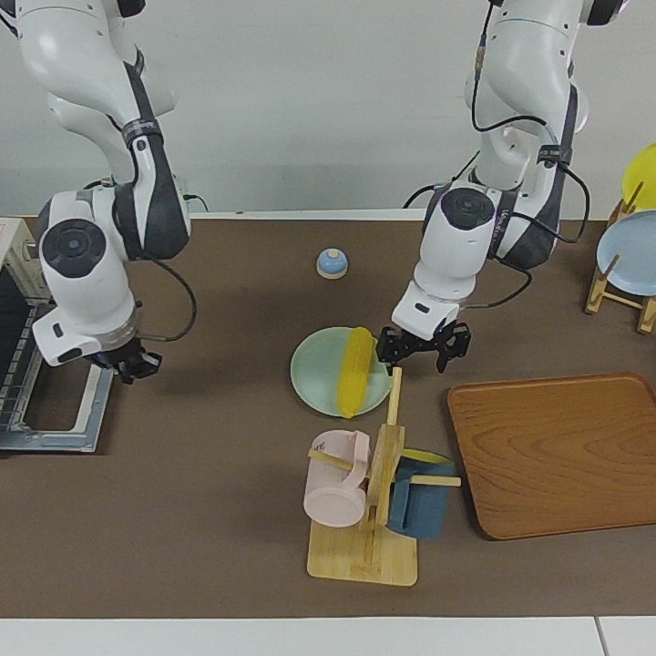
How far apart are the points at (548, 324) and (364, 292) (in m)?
0.361
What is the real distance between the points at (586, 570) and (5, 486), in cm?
89.6
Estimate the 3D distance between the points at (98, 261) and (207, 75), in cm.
119.0
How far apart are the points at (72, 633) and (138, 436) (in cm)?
29.5
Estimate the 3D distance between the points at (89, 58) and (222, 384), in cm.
54.4
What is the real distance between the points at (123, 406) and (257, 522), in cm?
31.2
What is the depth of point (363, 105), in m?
1.702
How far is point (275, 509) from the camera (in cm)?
87.6
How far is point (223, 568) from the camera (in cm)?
82.4
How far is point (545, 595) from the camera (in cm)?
80.4
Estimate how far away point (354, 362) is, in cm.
97.9
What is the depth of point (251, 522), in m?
0.862
